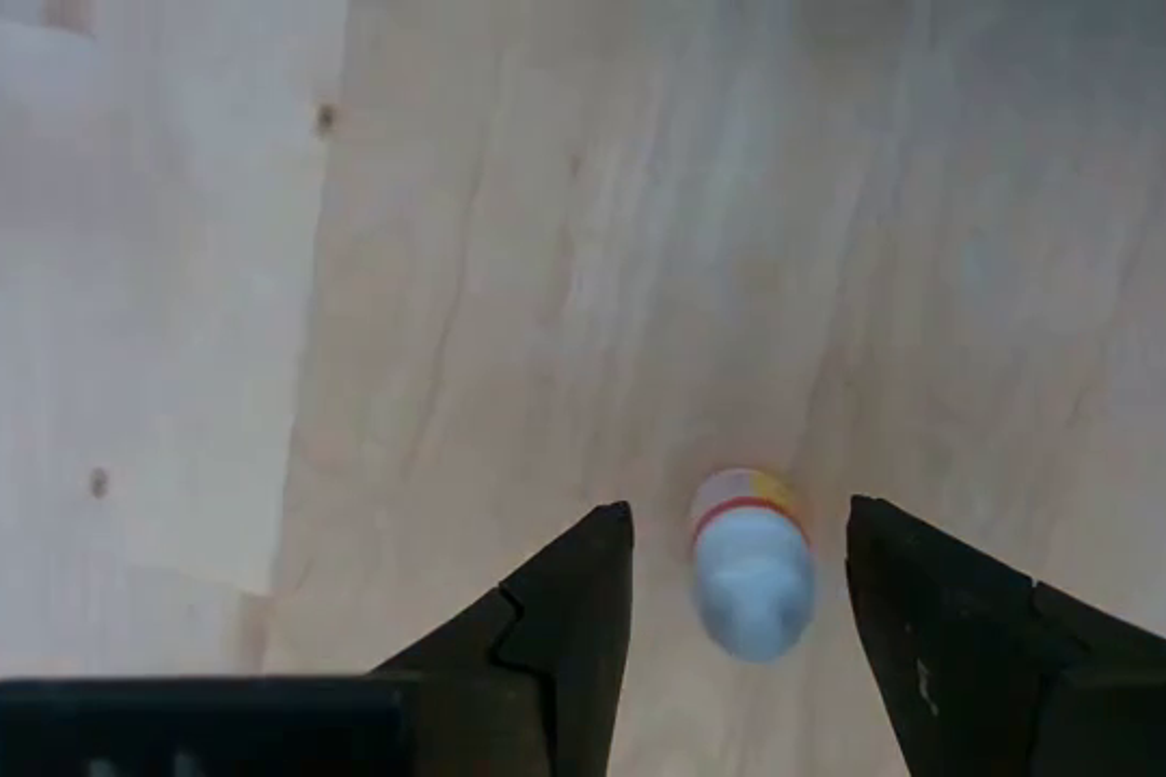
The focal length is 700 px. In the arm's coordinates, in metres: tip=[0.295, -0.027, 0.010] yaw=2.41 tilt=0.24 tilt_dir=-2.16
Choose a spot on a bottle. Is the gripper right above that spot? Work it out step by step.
Bottle: at (752, 549)
Going straight down, the gripper lands at: (733, 517)
Gap right in the image ≈ 0.002 m
Gap up in the image ≈ -0.002 m
Image right, in the arm's axes = (cos(yaw), sin(yaw)) = (cos(2.41), sin(2.41)) = (-0.744, 0.668)
Image up, in the arm's axes = (-sin(yaw), cos(yaw)) = (-0.668, -0.744)
Move = gap right * image right + gap up * image up = 0.002 * (-0.744, 0.668) + (-0.002) * (-0.668, -0.744) = (0.000, 0.003) m
New position = tip + move = (0.295, -0.027) + (0.000, 0.003) = (0.295, -0.024) m
Length of the move = sqrt(0.000^2 + 0.003^2) = 0.003 m
Lined up (within 0.02 m)? 0.003 < 0.02, so yes
